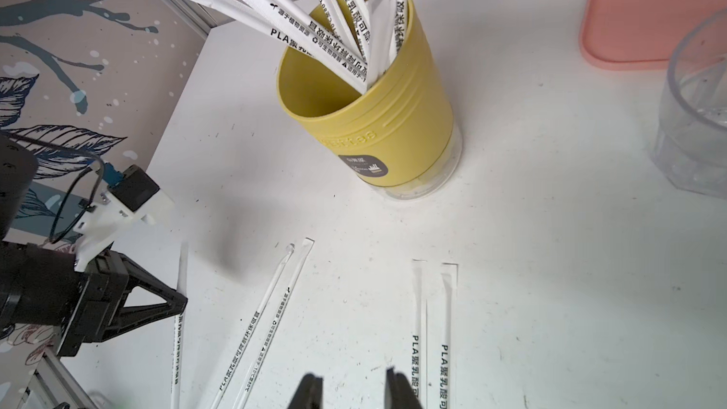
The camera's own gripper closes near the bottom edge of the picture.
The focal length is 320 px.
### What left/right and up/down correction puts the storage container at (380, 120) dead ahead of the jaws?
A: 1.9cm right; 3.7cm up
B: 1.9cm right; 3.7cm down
A

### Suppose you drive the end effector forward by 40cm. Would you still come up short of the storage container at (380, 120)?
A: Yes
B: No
B

